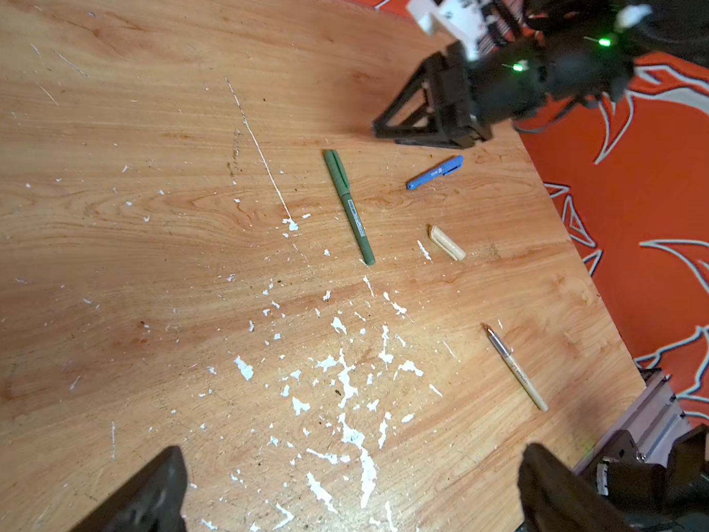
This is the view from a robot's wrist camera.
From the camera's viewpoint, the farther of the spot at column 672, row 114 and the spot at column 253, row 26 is the spot at column 672, row 114.
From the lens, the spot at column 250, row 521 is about 24.8 centimetres away.
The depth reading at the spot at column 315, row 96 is 44.4 centimetres.
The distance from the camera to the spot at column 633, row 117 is 61.4 centimetres.
